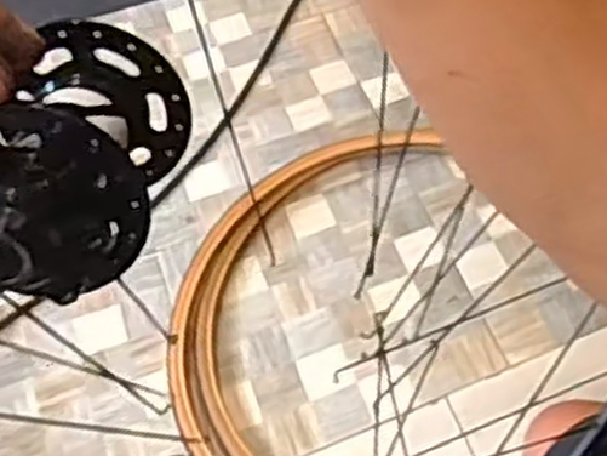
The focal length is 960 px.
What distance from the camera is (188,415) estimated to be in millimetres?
1332

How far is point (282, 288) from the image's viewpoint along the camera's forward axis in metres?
1.433

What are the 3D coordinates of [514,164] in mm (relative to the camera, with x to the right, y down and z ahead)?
(59, -18, 259)

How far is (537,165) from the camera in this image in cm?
25.5

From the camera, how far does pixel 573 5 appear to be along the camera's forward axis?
223mm

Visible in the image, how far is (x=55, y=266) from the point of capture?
0.922 ft

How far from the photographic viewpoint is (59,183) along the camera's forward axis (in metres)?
0.278

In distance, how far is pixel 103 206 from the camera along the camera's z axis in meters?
0.285

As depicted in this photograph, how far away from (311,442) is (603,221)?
3.513 feet

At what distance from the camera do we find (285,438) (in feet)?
4.272

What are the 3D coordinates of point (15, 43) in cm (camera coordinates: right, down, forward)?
(-7.7, -5.2, 27.9)

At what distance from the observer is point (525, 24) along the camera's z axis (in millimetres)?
227

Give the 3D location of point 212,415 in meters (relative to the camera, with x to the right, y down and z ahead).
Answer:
(-0.109, 0.241, 1.334)
